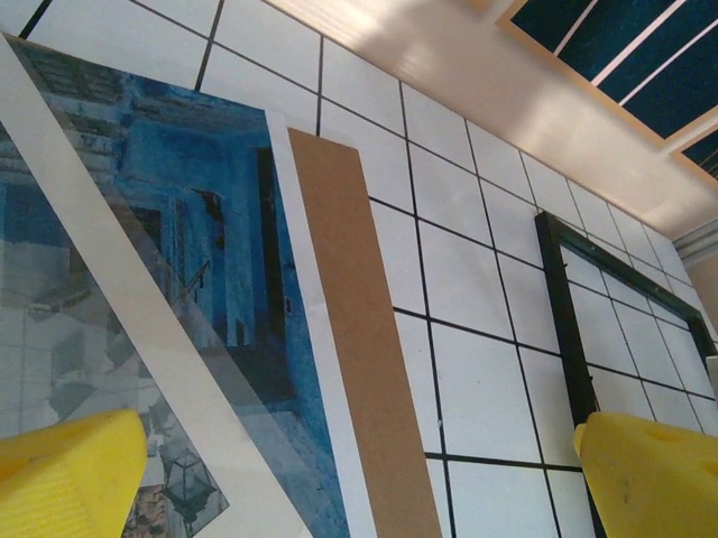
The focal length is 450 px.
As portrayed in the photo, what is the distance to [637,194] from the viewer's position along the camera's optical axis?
2.242 ft

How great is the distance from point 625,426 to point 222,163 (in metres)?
0.28

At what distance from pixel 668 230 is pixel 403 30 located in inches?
23.86

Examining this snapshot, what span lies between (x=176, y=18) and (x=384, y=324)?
0.29m

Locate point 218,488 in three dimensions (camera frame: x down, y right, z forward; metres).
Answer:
(0.101, -0.065, 0.206)

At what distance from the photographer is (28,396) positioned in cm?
18.4

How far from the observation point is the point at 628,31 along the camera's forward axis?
1.530 ft

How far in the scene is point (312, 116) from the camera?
1.246 ft

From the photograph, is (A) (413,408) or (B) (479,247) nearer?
(A) (413,408)

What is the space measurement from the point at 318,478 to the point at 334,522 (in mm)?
23

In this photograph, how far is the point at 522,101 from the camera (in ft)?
1.75

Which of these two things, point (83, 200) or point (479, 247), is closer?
point (83, 200)

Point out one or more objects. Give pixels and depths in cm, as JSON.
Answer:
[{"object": "mat", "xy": [113, 281], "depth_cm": 22.5}, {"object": "backing board", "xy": [359, 337], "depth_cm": 29.3}]

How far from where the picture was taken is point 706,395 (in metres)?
0.55

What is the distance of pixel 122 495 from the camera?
0.09 meters

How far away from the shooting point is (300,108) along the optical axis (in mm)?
376

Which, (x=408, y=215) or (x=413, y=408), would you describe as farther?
(x=408, y=215)

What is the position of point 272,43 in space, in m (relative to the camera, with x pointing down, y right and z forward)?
(-0.206, -0.077, 0.398)
